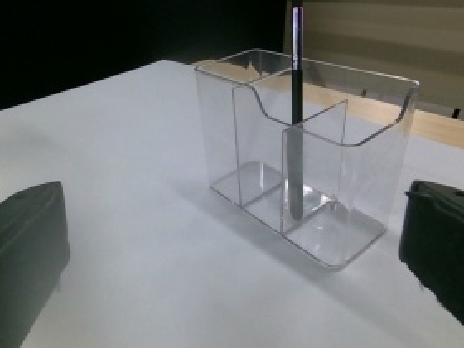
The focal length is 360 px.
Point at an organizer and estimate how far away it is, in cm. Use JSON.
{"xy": [307, 156], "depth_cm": 19.1}
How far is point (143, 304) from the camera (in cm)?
20.8
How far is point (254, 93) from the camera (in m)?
0.204
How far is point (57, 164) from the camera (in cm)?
36.1
